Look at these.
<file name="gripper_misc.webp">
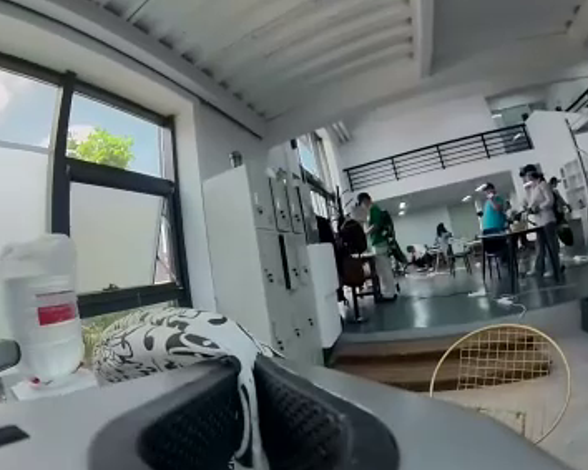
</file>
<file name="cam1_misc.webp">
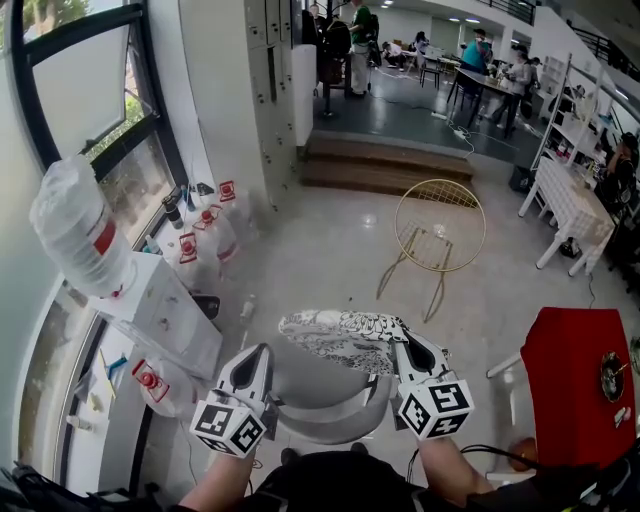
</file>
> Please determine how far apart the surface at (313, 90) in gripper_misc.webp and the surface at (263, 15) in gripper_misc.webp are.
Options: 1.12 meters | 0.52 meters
1.12 meters
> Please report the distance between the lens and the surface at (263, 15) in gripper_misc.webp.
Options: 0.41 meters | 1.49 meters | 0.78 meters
1.49 meters
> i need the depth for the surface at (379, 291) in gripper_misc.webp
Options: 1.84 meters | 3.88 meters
3.88 meters
